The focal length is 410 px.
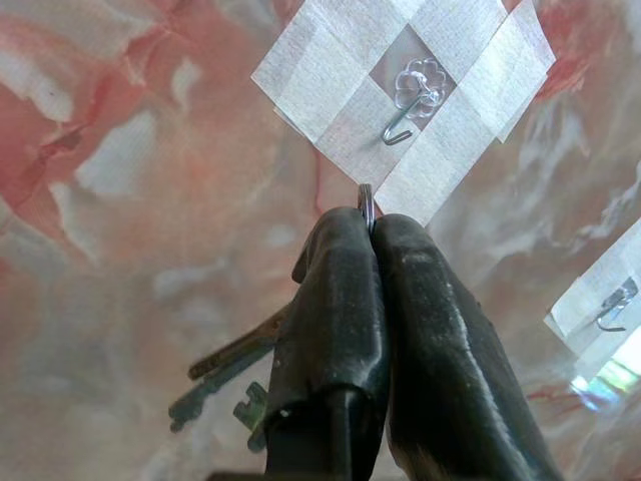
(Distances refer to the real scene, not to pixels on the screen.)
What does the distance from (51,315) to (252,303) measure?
77mm

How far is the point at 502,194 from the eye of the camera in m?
0.204

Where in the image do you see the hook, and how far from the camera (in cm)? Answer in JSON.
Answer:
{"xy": [404, 118], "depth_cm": 16.8}

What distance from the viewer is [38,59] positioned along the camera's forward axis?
0.123 metres

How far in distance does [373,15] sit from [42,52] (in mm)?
110

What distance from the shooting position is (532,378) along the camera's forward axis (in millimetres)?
283

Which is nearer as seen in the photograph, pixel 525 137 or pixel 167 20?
pixel 167 20

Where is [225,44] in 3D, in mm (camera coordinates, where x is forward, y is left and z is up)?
(138, 32, 65)

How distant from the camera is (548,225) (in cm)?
22.6

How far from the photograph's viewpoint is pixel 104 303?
0.517 feet

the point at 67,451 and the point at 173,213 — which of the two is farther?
the point at 67,451

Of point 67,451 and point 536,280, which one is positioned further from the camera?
point 536,280

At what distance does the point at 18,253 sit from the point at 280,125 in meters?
0.103

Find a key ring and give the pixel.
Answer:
[366, 196]

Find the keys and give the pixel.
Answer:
[226,370]

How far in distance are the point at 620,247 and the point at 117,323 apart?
0.972 ft

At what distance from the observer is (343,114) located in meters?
0.160

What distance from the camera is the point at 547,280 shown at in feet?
0.805

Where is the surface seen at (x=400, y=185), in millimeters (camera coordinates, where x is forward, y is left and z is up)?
(181, -37, 22)

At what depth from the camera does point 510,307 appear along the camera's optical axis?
242mm
